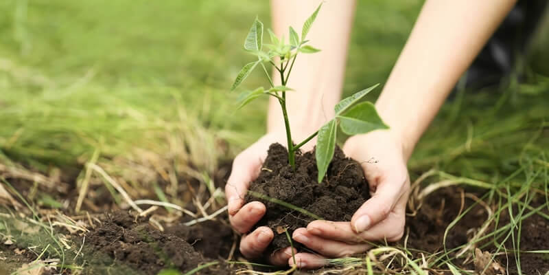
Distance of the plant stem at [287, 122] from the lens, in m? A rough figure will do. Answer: Approx. 0.65 metres.
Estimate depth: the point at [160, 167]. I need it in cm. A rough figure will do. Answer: Approx. 92 centimetres.
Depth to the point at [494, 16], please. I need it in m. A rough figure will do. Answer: Approx. 0.76 metres.
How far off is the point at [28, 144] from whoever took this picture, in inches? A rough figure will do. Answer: Approx. 36 inches.
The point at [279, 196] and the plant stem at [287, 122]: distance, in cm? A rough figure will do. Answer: Approx. 7 centimetres.
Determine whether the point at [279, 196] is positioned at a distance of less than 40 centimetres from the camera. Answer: No.
